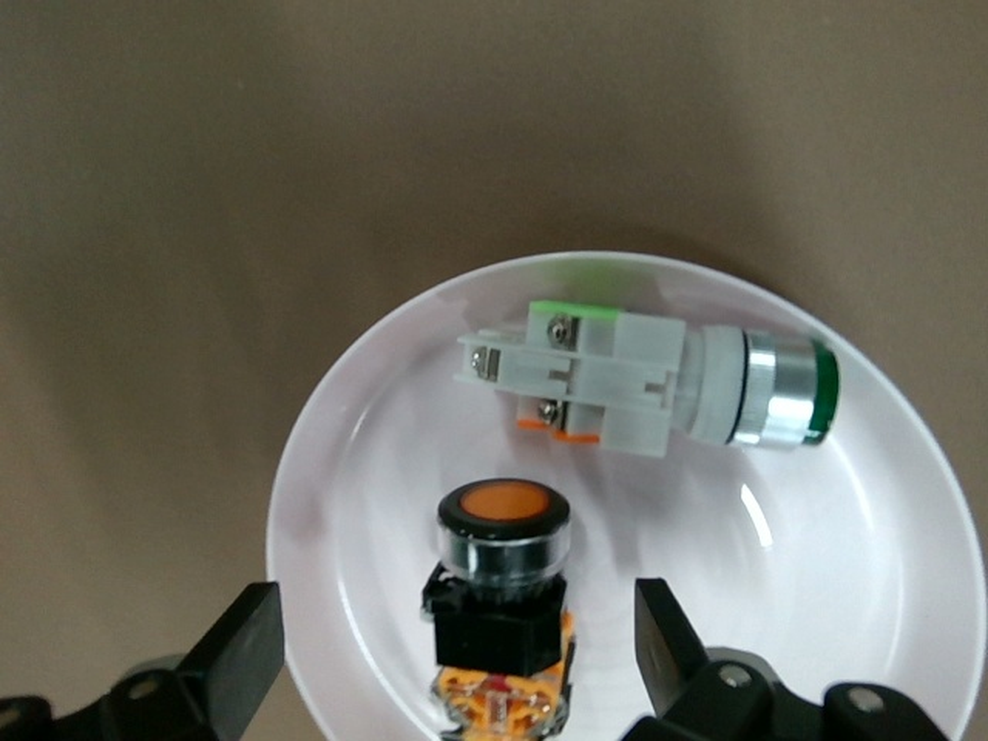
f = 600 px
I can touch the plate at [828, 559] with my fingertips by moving 0.098 meters to the right, 0.012 meters up and 0.008 meters back.
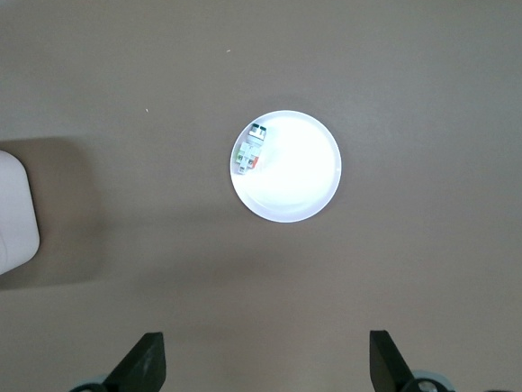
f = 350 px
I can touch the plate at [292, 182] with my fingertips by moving 0.020 meters to the right, 0.058 meters up and 0.442 meters forward.
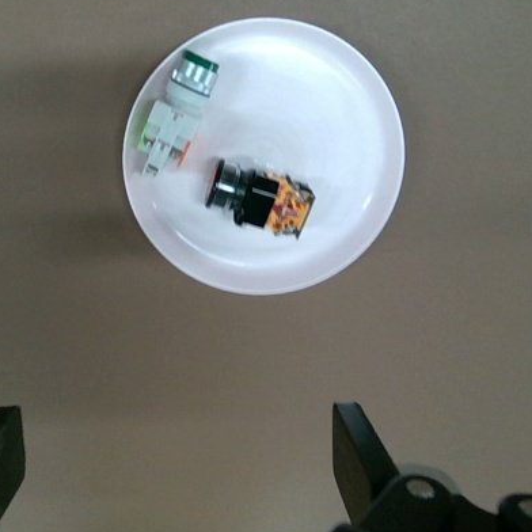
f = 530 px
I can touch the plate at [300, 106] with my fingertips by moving 0.071 meters to the right, 0.115 meters up and 0.197 meters forward.
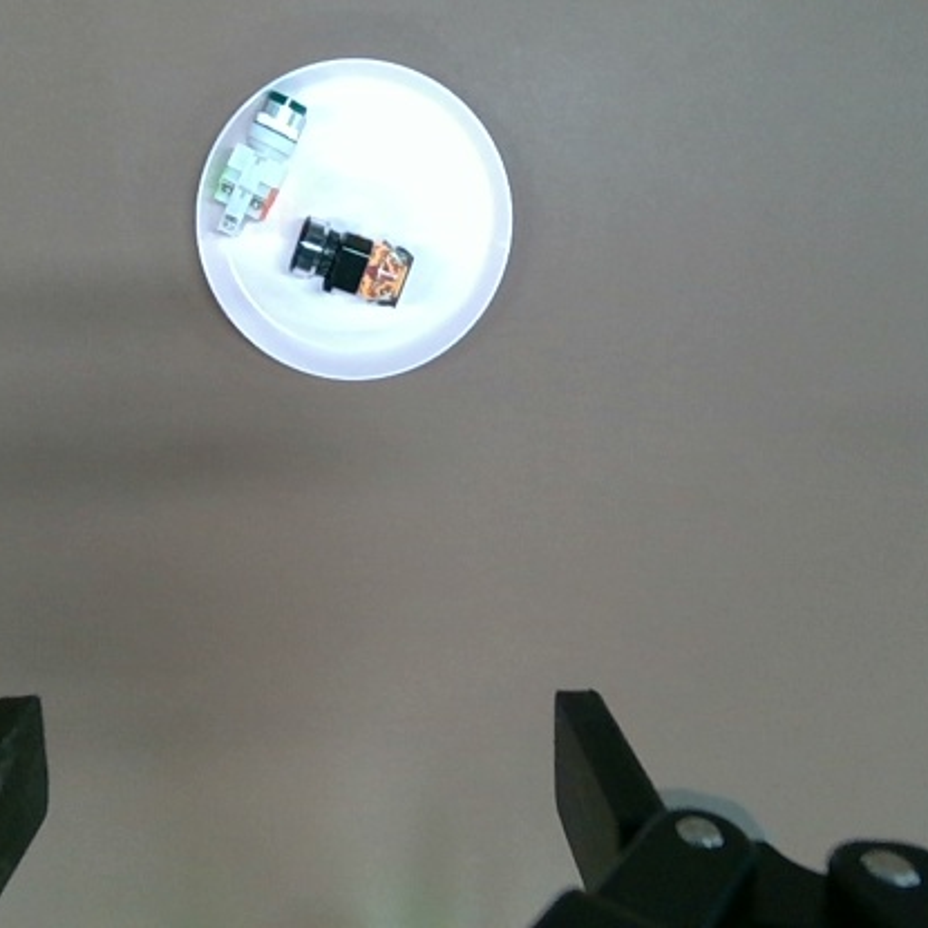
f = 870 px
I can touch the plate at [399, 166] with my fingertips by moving 0.040 meters to the right, 0.153 meters up and 0.367 meters forward.
